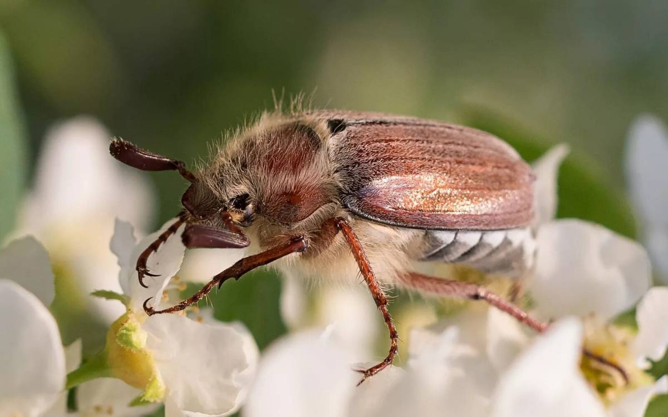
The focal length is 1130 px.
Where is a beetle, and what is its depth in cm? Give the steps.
Pixel: (357, 203)
Opposite edges: (110, 150), (531, 217)
Size in pixels = √((531 - 110)² + (217 - 150)²) = 426 px
Actual size ≈ 3.2 cm
Distance = focal length · actual size / size in pixels = 1130 · 3.2 / 426 = 8.5 cm
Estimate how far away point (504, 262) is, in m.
0.089
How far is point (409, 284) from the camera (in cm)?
8.9
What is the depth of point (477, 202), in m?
0.087
